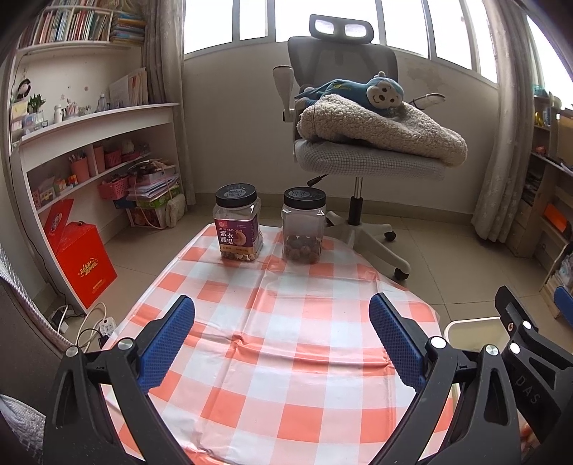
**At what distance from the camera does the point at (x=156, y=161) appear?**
111.7 centimeters

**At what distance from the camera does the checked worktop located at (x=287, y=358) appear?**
31.1 centimeters

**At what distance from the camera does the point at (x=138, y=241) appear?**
111.6 centimeters

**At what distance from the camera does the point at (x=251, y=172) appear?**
135.0 centimeters

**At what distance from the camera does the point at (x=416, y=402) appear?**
4.0 centimeters

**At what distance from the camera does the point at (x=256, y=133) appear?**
121.4 centimeters

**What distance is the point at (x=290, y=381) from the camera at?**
27.6 centimeters

